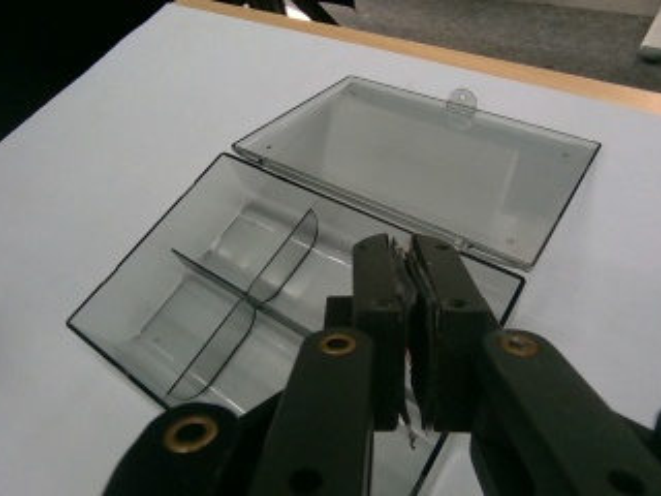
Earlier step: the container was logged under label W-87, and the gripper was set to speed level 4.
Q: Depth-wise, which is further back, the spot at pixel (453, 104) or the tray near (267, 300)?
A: The spot at pixel (453, 104).
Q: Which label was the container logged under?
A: The container was logged under label W-87.
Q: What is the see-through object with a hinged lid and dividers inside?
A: It is a plastic compartment box, lying open.
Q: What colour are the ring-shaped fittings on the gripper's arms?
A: Brass or gold
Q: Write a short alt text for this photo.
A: A black robot gripper hovers over an open, see-through plastic box with dividers on a white surface.
